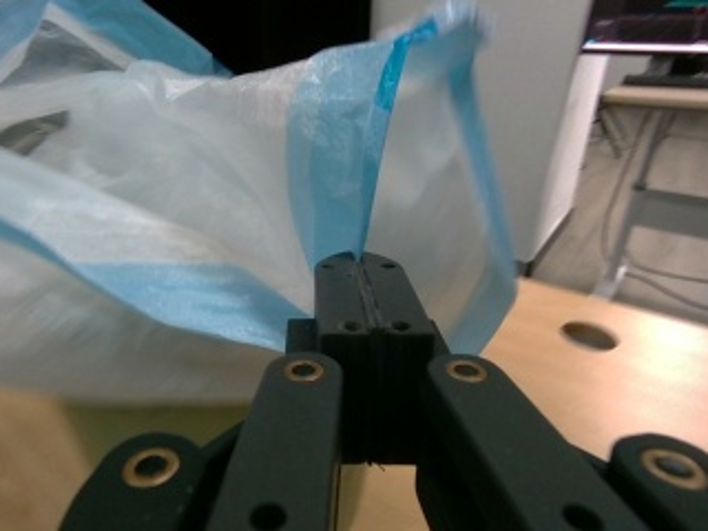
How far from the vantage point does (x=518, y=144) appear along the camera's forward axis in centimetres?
176.9

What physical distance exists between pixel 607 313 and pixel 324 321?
523 mm

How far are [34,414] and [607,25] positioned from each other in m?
1.81

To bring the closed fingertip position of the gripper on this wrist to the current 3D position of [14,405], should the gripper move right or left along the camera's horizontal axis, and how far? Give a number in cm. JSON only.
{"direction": "left", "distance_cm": 26.8}

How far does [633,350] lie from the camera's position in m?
0.47

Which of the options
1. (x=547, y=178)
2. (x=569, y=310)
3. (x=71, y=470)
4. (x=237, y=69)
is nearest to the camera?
(x=71, y=470)

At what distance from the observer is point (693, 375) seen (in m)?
0.44

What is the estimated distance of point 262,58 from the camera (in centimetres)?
152.3

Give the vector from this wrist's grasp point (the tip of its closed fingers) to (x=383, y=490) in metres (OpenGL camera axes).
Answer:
(0.020, -0.139, -0.200)

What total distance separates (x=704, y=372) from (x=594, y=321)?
0.317 feet

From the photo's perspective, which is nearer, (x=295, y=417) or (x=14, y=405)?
(x=295, y=417)

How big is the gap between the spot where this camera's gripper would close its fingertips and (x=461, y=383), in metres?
0.05

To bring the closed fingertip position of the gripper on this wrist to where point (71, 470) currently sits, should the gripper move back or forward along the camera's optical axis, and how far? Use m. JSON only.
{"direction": "forward", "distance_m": 0.196}

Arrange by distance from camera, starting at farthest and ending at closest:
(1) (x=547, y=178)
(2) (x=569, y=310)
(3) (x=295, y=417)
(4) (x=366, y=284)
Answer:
(1) (x=547, y=178), (2) (x=569, y=310), (4) (x=366, y=284), (3) (x=295, y=417)

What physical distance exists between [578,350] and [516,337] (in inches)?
2.13

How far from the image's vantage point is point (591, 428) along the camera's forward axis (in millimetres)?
375

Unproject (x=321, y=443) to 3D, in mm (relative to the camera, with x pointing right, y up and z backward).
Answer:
(-4, -21, -55)

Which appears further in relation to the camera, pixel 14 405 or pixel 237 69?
pixel 237 69

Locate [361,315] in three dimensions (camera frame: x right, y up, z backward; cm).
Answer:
(0.1, -0.9, -8.7)

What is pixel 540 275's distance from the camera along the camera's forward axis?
193.9 centimetres

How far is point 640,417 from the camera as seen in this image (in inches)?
15.26

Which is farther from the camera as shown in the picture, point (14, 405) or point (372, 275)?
point (14, 405)

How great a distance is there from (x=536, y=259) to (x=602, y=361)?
63.28 inches

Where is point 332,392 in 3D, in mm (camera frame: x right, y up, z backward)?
(-3, -17, -65)

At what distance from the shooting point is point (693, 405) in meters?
0.40

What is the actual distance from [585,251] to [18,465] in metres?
2.23

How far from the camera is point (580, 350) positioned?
46.3cm
